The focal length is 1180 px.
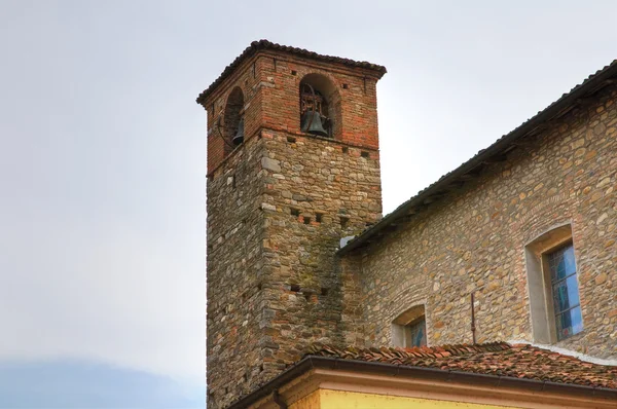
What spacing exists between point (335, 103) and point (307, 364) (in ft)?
34.2

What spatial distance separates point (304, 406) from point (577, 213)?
5132mm

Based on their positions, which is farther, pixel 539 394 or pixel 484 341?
pixel 484 341

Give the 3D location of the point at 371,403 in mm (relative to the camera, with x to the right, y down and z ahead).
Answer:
(549, 1726, 10266)

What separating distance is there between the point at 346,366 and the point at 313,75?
1056 cm

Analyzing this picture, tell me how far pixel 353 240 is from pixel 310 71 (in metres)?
3.47

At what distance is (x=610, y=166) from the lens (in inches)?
534

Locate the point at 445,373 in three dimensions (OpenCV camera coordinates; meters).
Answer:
(1.22, 1.50, 10.48)

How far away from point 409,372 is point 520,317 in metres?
4.44

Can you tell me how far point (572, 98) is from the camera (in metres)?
13.7

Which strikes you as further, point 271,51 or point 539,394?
point 271,51

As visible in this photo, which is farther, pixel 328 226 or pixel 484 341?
pixel 328 226

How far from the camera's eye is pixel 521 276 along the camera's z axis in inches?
575

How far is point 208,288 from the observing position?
64.0 ft

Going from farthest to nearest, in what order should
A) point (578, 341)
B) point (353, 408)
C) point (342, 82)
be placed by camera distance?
point (342, 82) → point (578, 341) → point (353, 408)

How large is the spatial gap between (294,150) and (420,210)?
301 centimetres

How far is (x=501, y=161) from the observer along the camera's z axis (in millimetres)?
15250

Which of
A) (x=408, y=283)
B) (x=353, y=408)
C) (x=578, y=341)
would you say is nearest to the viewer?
(x=353, y=408)

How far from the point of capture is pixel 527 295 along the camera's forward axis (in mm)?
14453

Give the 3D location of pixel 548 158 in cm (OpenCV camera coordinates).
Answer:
(295, -56, 1453)

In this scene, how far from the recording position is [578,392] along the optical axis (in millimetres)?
10969

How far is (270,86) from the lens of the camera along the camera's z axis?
764 inches

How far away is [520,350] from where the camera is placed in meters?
13.4
